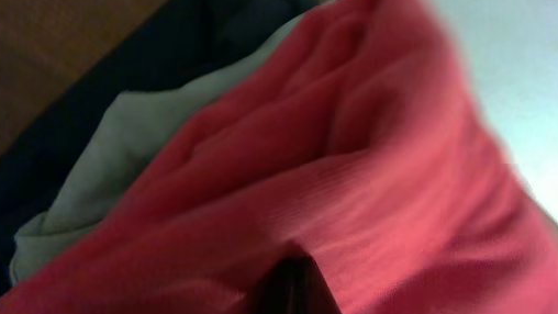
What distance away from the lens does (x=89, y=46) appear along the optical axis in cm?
16.0

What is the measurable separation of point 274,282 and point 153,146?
0.183 feet

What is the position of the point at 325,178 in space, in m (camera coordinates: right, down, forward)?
(0.012, 0.005, 0.087)

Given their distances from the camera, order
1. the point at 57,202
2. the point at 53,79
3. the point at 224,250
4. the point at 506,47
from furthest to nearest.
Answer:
the point at 506,47 → the point at 53,79 → the point at 57,202 → the point at 224,250

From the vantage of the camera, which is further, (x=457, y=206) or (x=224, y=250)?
(x=457, y=206)

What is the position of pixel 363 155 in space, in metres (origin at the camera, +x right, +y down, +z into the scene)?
(0.022, 0.000, 0.090)

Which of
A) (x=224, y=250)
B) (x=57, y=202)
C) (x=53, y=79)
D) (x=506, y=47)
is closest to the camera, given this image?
(x=224, y=250)

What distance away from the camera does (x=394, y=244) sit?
4.12 inches

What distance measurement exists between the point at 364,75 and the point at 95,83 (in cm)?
11.7

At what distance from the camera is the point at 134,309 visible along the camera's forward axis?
0.271ft

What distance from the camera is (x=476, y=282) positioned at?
11.7 centimetres

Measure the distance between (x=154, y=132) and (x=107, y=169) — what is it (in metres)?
0.02

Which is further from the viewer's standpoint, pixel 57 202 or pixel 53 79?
pixel 53 79

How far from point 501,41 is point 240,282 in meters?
0.22

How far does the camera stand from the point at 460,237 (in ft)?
0.39

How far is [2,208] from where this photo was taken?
117mm

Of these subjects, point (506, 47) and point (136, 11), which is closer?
point (136, 11)

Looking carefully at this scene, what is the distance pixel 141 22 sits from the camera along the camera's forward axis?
17.1 centimetres

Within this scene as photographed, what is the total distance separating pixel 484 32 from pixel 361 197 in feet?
0.61

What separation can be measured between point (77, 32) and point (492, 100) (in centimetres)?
27.1

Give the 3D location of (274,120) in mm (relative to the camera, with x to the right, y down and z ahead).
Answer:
(-1, -10, 98)

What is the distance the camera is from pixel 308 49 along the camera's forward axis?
0.373ft

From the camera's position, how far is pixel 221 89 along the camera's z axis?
11.5 centimetres
